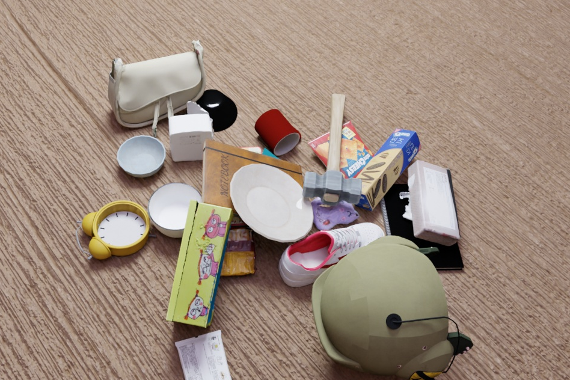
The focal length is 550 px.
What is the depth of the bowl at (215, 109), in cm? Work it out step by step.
Endpoints: (206, 89), (230, 126)
Real span ≈ 10.5 cm
Apparent span = √((230 − 206)² + (126 − 89)²) = 44 px
Depth = focal length × real span / apparent span = 550 × 10.5 / 44 = 131.2 cm
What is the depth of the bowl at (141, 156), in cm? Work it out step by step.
Endpoints: (116, 156), (165, 156)
Real span ≈ 11.0 cm
Apparent span = 165 − 116 = 49 px
Depth = focal length × real span / apparent span = 550 × 11.0 / 49 = 123.5 cm
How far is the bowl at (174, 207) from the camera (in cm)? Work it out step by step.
Endpoints: (185, 183), (159, 231)
Real span ≈ 11.4 cm
Apparent span = √((185 − 159)² + (231 − 183)²) = 55 px
Depth = focal length × real span / apparent span = 550 × 11.4 / 55 = 114.0 cm
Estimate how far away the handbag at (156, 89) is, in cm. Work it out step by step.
Endpoints: (108, 97), (205, 75)
Real span ≈ 22.6 cm
Apparent span = √((205 − 108)² + (97 − 75)²) = 99 px
Depth = focal length × real span / apparent span = 550 × 22.6 / 99 = 125.6 cm
